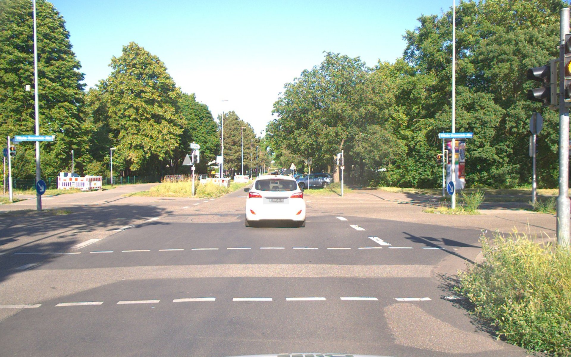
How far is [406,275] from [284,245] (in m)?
3.53

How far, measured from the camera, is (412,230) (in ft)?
45.2

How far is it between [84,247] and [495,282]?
27.9 feet

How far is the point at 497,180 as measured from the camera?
4157 cm

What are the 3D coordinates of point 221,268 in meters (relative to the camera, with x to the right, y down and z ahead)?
(-1.13, 1.46, 7.87)

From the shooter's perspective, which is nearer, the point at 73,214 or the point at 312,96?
the point at 73,214

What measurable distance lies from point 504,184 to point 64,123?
40.7 m

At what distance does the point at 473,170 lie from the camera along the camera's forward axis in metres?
42.2

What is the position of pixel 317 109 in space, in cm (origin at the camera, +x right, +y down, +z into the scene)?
(240, -551, 4214)

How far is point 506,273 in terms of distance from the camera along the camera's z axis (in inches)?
207

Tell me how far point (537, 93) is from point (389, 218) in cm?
1135

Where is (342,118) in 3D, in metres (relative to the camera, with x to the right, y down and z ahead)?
(4.34, -4.47, 39.57)

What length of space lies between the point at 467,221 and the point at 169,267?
12.2m

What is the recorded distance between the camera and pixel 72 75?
154ft

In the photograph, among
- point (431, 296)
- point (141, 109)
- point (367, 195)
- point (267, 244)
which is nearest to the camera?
point (431, 296)

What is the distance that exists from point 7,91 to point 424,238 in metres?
44.7

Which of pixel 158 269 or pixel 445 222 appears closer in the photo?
pixel 158 269

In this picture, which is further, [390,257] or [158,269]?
[390,257]

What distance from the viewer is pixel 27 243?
11.1 meters

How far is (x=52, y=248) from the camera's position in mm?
10303

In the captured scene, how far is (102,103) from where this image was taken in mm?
63881

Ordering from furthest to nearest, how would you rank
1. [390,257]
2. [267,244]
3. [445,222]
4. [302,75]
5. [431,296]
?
[302,75] > [445,222] > [267,244] > [390,257] > [431,296]

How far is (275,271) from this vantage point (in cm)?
773
